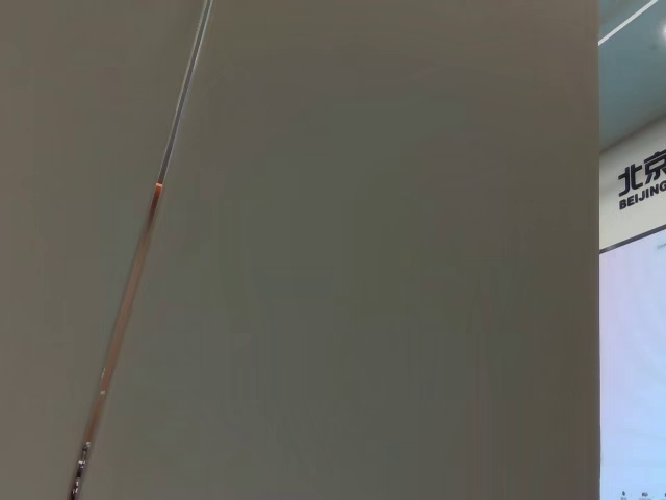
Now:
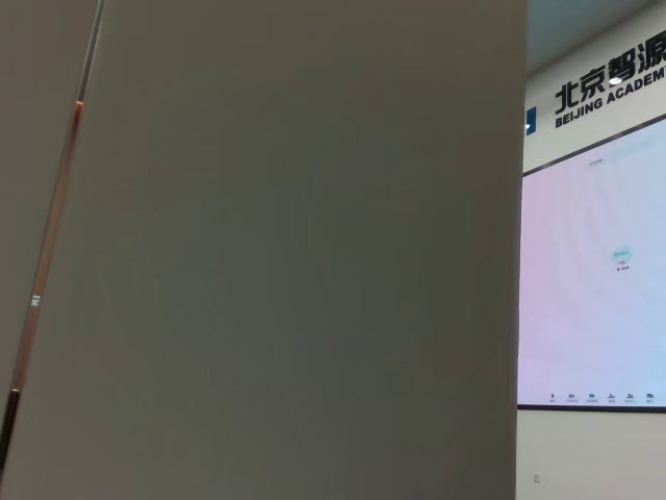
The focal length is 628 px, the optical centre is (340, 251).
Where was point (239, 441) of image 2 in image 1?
out of view
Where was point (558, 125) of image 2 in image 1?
[622, 207]
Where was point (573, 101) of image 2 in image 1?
[637, 183]
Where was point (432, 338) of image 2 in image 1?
[504, 452]
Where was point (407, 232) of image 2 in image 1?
[476, 336]
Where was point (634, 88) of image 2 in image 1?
out of view
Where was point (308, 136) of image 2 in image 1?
[374, 236]
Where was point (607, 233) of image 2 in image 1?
out of view
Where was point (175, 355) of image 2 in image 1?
[232, 467]
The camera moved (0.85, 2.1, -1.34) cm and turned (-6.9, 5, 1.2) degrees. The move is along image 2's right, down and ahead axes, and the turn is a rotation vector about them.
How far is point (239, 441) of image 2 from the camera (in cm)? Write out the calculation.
Same point in image 1: out of view, so can't triangulate
Depth ≈ 44.6 cm
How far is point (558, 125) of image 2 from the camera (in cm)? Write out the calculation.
Same point in image 1: (622, 207)
Lens distortion: small
Without the rotation = (622, 207) rotated by (6.9, -5, -1.2) degrees = (561, 128)
Parallax in x = 561 - 558 = 3 px, too small to triangulate
Depth ≈ 615.9 cm
